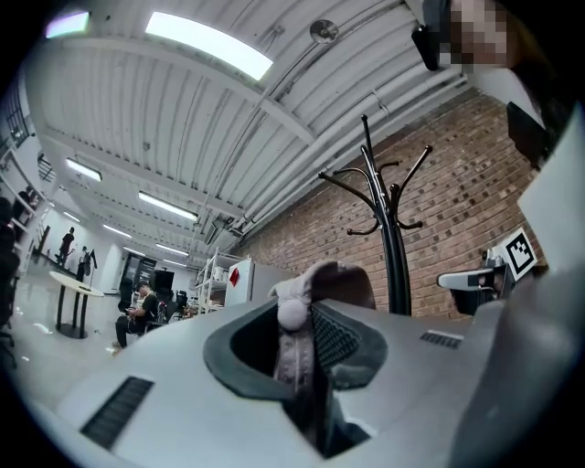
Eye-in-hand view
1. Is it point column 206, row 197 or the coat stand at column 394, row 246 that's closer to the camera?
coat stand at column 394, row 246
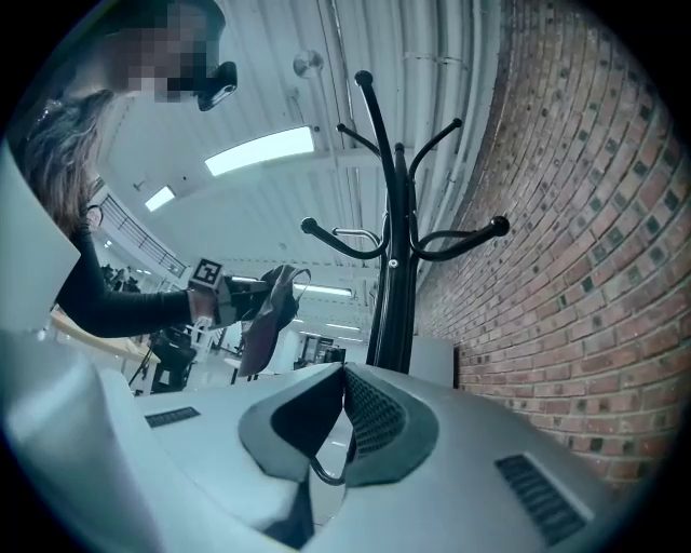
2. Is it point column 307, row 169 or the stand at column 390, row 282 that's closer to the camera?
stand at column 390, row 282
